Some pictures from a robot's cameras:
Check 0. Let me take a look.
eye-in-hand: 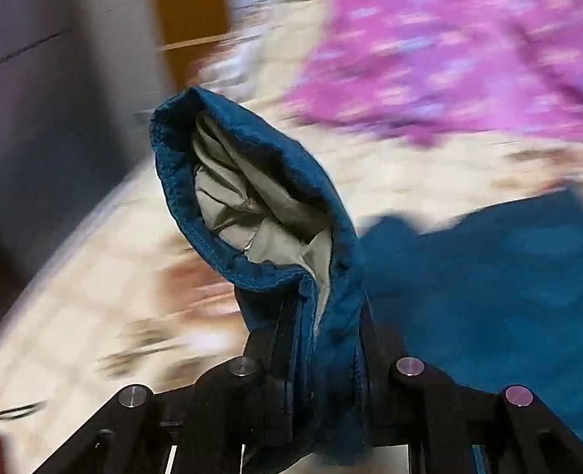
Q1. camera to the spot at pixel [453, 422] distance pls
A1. about 0.058 m

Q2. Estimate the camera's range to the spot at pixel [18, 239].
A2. about 0.864 m

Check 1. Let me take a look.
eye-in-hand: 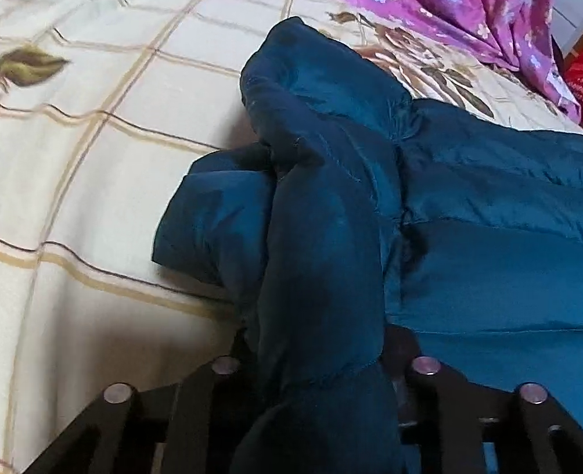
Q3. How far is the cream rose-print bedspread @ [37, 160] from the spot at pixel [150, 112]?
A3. about 0.081 m

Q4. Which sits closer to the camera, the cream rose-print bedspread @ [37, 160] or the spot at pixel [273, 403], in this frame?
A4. the spot at pixel [273, 403]

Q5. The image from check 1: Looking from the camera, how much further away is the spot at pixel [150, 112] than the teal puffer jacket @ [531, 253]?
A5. about 0.072 m

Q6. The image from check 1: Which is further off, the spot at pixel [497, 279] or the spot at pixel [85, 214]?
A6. the spot at pixel [85, 214]

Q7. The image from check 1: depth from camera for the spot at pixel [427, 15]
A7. about 0.698 m

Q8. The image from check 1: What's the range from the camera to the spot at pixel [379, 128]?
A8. about 0.184 m

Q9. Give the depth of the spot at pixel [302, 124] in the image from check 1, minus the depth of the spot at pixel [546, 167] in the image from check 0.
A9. -0.370 m

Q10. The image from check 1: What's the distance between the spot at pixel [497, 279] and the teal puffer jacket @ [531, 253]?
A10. about 0.028 m

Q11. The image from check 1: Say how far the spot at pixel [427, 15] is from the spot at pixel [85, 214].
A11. about 0.863 m

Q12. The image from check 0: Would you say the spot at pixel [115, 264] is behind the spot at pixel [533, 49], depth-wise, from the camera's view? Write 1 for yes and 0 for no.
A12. 0

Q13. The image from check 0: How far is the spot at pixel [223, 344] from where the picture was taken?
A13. about 0.337 m

